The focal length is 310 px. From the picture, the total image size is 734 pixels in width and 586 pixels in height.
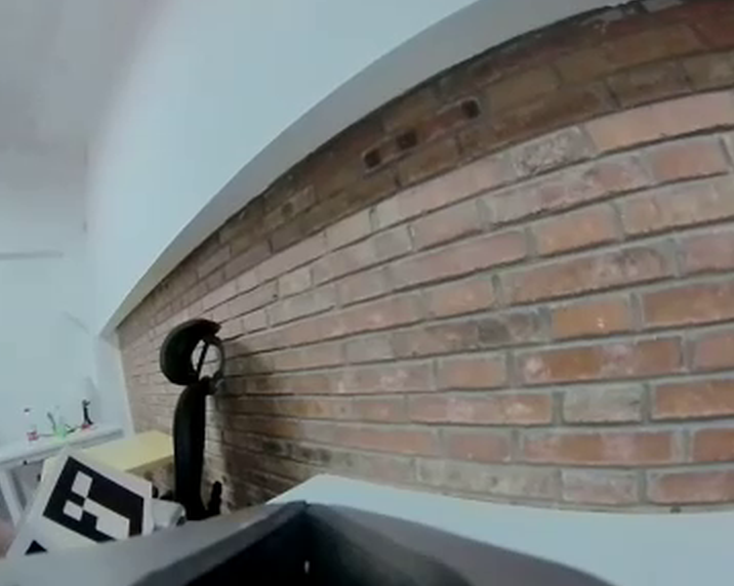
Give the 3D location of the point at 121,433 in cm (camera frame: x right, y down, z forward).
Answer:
(-144.6, 78.2, 136.6)

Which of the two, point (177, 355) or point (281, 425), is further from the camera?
point (281, 425)

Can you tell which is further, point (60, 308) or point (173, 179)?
point (60, 308)

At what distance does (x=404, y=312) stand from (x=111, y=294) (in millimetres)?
1526

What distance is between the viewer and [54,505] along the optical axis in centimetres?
7.3

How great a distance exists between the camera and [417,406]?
0.499m

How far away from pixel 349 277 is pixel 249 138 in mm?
339

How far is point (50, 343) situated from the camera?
141.1 centimetres

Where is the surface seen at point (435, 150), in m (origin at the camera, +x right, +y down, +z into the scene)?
(0.113, -0.233, 0.503)

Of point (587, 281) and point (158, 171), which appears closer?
point (587, 281)

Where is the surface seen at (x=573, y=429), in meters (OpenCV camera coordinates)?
(0.286, 0.171, 0.362)

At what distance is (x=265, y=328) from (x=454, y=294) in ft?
1.557

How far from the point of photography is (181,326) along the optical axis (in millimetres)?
596

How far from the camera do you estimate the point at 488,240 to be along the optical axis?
452mm

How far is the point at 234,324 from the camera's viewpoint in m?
0.824

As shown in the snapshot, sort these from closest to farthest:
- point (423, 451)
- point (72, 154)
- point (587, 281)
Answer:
point (587, 281) → point (423, 451) → point (72, 154)

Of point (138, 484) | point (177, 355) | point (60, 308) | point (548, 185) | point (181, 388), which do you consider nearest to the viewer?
point (138, 484)

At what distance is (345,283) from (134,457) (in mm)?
1031

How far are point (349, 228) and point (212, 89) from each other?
0.520 meters

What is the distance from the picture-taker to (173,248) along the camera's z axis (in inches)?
33.04

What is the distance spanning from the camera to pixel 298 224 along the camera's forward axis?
2.231 feet

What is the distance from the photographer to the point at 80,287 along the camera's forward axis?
1689mm

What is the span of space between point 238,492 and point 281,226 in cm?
83.8
